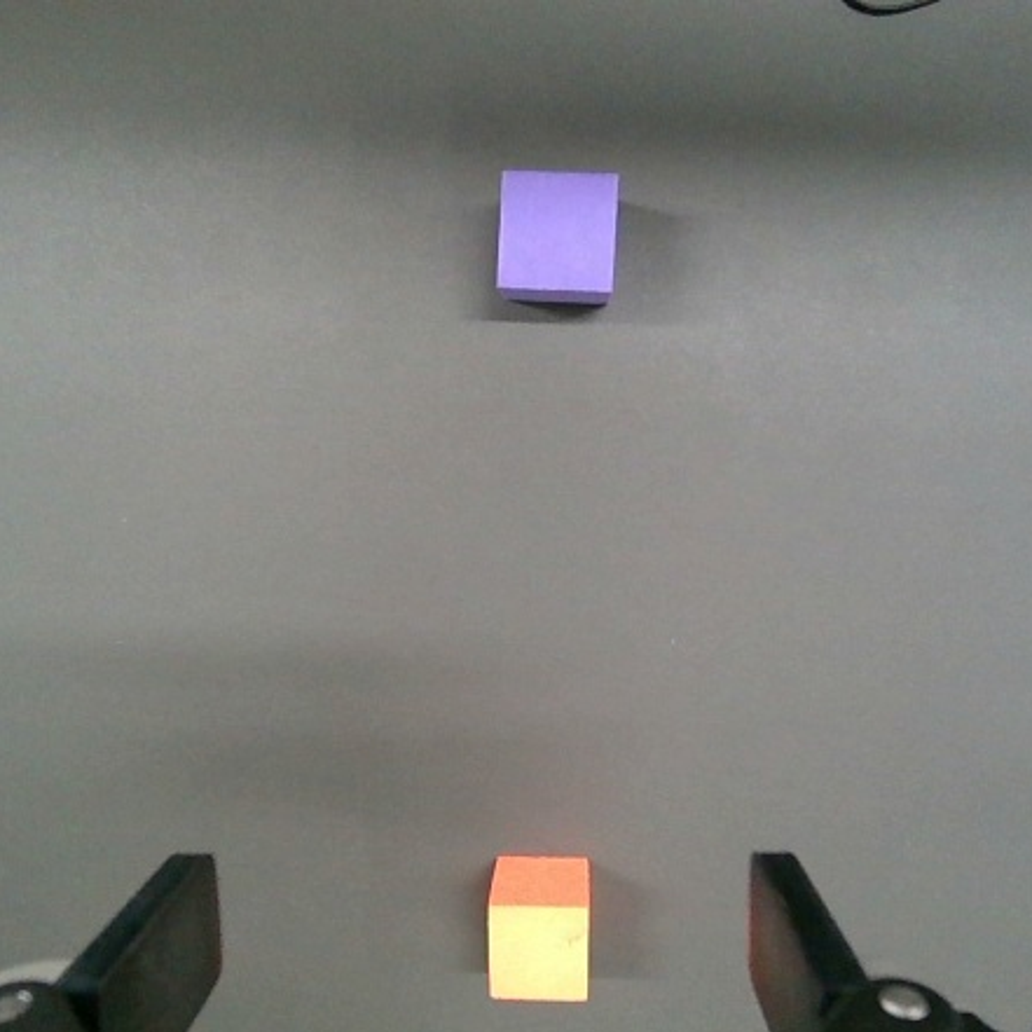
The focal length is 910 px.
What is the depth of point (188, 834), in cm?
60.8
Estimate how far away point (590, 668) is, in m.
0.570
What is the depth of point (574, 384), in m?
0.541
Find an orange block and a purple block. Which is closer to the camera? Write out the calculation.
Orange block: at (539, 927), depth ~ 54.6 cm
Purple block: at (558, 237), depth ~ 47.2 cm
Depths: 47.2 < 54.6
Closer to the camera: purple block
